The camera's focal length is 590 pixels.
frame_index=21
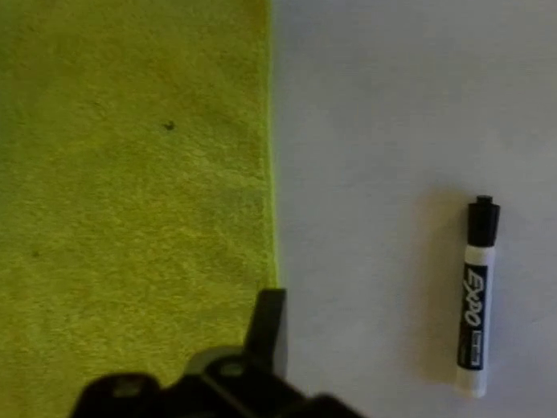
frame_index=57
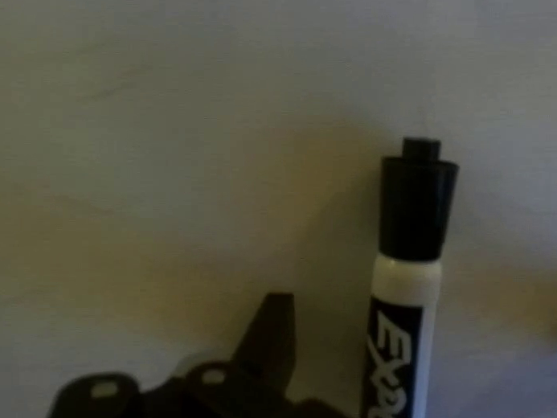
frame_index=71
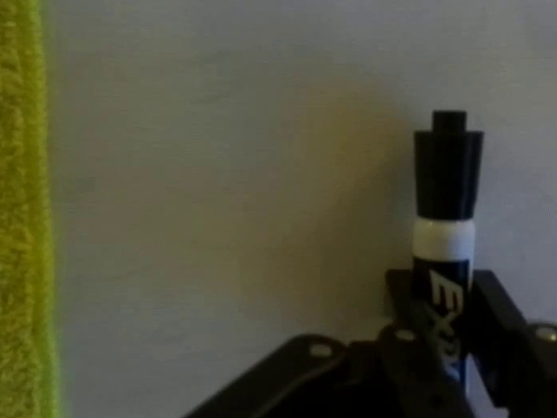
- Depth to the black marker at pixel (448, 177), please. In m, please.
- Roughly 0.147 m.
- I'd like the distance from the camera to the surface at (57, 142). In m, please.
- Roughly 0.176 m.
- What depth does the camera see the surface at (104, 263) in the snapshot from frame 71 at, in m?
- Roughly 0.181 m.
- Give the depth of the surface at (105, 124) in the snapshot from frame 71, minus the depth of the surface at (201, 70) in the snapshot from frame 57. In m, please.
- 0.028 m.
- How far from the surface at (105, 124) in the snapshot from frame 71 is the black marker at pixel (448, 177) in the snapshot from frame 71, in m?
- Roughly 0.097 m.
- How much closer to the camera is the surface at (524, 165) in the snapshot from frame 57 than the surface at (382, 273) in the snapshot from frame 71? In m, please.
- 0.026 m.
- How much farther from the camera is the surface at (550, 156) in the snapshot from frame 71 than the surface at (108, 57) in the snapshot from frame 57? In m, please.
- 0.022 m.
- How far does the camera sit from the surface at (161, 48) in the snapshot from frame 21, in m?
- Roughly 0.339 m.
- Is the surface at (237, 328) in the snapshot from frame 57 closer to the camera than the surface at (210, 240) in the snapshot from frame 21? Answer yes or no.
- Yes.
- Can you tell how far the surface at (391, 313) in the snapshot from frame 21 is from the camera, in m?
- Roughly 0.359 m.
